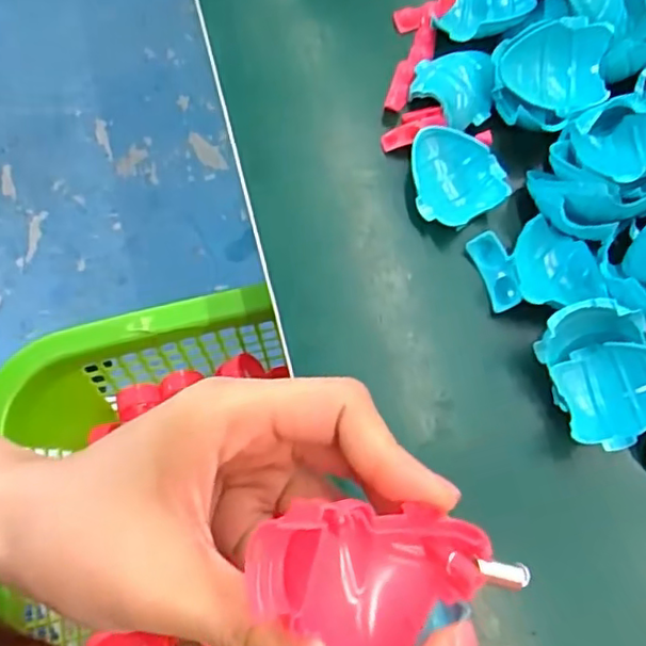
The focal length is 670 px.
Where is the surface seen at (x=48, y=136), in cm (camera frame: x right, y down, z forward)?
(-47.3, -32.1, 115.9)

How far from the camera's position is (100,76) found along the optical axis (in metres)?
1.217

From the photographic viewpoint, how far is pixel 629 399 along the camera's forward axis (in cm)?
24.8

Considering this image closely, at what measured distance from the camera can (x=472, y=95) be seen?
0.997 feet

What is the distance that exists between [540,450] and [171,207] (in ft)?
3.122

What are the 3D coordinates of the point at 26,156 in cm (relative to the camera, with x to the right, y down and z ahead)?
(-50.7, -28.5, 114.8)

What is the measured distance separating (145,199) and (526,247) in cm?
94.4

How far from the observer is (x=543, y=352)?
0.847 ft

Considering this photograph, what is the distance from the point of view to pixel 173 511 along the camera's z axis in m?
0.179

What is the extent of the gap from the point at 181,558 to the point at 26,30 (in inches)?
51.57

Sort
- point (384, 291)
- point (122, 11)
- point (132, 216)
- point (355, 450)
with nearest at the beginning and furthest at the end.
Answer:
point (355, 450) → point (384, 291) → point (132, 216) → point (122, 11)

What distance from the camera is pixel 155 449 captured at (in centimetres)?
18.4

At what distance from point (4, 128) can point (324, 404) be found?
118.0 centimetres

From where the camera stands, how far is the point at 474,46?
1.012ft

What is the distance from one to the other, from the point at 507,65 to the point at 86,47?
1.136m

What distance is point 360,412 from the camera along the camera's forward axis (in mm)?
185

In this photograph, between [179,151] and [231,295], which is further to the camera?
[179,151]

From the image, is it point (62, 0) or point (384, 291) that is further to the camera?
point (62, 0)

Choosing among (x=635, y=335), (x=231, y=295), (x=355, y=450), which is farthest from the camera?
(x=231, y=295)

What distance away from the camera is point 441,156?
0.293 meters

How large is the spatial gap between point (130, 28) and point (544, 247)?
1155 mm

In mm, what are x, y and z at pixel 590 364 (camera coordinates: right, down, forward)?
(102, 16, 257)

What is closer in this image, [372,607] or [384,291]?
[372,607]
